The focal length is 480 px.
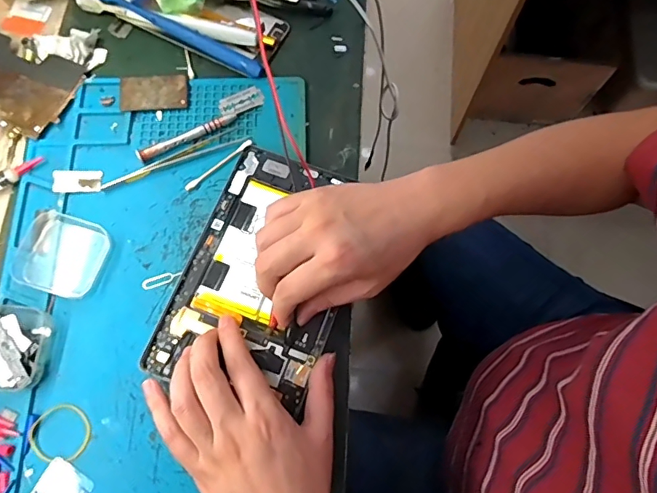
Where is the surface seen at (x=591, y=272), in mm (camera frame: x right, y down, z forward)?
(556, 55, 1005)

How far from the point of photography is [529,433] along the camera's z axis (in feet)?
1.165

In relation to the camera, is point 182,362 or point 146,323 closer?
point 182,362

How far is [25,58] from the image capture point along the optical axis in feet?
1.471

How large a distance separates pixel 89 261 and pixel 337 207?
0.217m

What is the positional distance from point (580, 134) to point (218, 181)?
29.4 centimetres

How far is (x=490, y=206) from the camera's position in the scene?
0.352 meters

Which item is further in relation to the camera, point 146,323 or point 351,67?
point 351,67

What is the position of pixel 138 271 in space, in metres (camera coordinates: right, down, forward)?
(-0.157, 0.021, 0.393)

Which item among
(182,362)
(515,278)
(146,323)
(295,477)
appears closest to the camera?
(295,477)

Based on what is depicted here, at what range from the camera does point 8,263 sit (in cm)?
39.3

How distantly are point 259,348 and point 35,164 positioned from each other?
0.257 metres

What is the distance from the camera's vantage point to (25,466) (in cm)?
34.5

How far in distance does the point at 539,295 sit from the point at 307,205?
394 mm

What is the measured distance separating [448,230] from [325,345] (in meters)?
0.128

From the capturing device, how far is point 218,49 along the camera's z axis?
1.478 ft

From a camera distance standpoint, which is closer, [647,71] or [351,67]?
[351,67]

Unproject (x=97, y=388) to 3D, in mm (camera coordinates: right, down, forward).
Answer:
(-177, 109, 364)

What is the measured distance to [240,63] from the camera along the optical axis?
1.469 ft

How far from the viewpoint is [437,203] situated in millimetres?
344

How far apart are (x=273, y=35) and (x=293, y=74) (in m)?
0.053

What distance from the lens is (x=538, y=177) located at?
1.164 ft

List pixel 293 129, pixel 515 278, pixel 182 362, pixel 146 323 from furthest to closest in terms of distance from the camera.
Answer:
pixel 515 278
pixel 293 129
pixel 146 323
pixel 182 362
